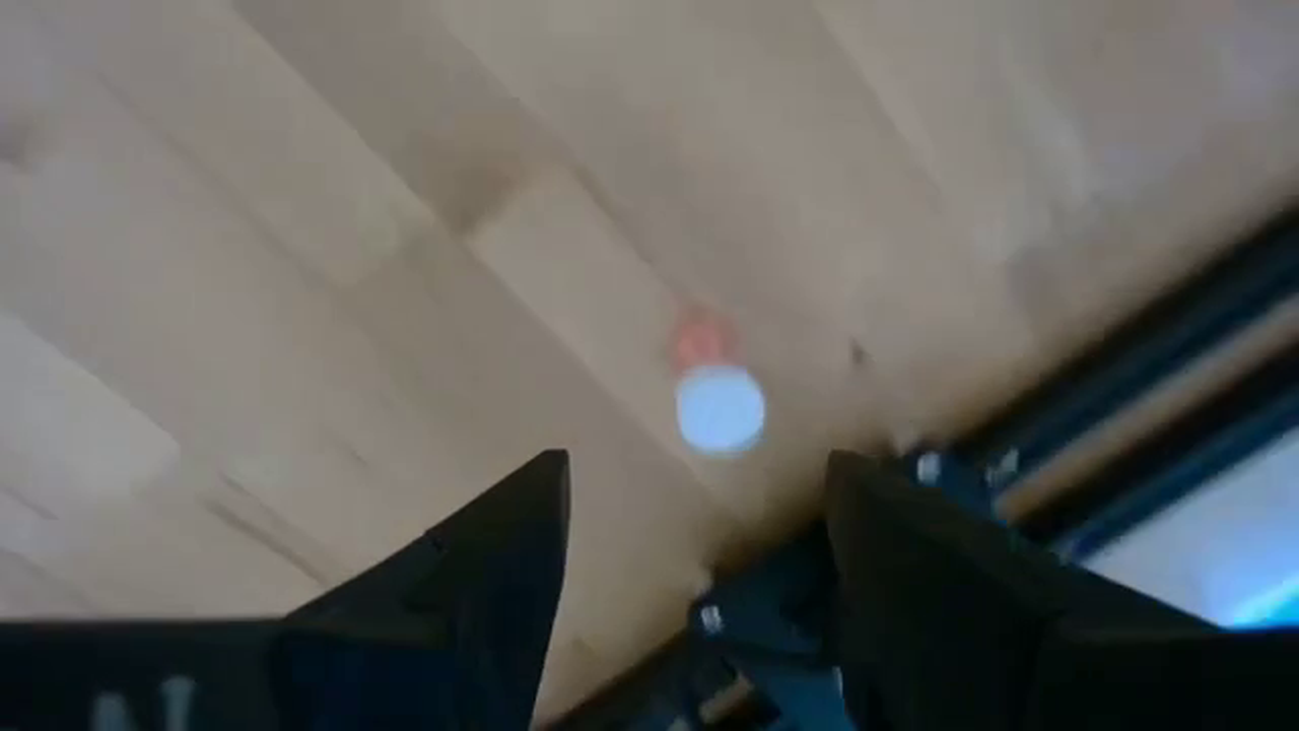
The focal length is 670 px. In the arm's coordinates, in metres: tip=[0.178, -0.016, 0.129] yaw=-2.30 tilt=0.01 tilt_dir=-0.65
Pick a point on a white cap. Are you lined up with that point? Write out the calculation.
White cap: at (715, 407)
Where the gripper would land: (676, 281)
Error right in the picture ~ 0.009 m
Error up in the picture ~ -0.024 m
Picture right, in the arm's axes = (cos(yaw), sin(yaw)) = (cos(-2.30), sin(-2.30)) = (-0.666, -0.746)
Picture up, in the arm's axes = (-sin(yaw), cos(yaw)) = (0.746, -0.666)
Move = error right * picture right + error up * picture up = 0.009 * (-0.666, -0.746) + (-0.024) * (0.746, -0.666) = (-0.024, 0.009) m
Goal = tip + move = (0.178, -0.016) + (-0.024, 0.009) = (0.154, -0.007) m
Length of the move = sqrt((-0.024)**2 + 0.009**2) = 0.026 m
Lined up (within 0.02 m)? 0.026 >= 0.02, so no
